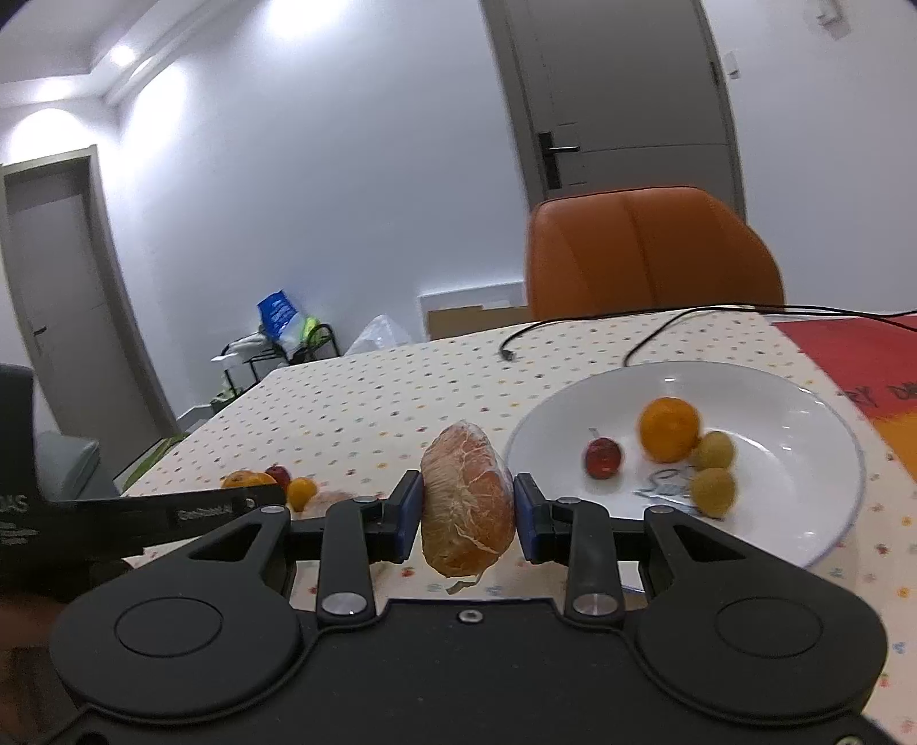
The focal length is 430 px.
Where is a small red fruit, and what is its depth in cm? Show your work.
Location: (603, 456)
Endpoints: (596, 478), (609, 439)
Span in pixels = √((609 - 596)² + (478 - 439)²) = 41 px
Actual span ≈ 2.5 cm
Distance = focal length · actual span / span in pixels = 430 · 2.5 / 41 = 26.2 cm
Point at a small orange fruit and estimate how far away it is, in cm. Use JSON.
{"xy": [670, 423], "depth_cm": 23.6}
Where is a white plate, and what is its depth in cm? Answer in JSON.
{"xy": [797, 469], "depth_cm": 19.3}
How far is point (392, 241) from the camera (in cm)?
174.4
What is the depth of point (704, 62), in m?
1.14
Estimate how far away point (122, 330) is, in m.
2.05
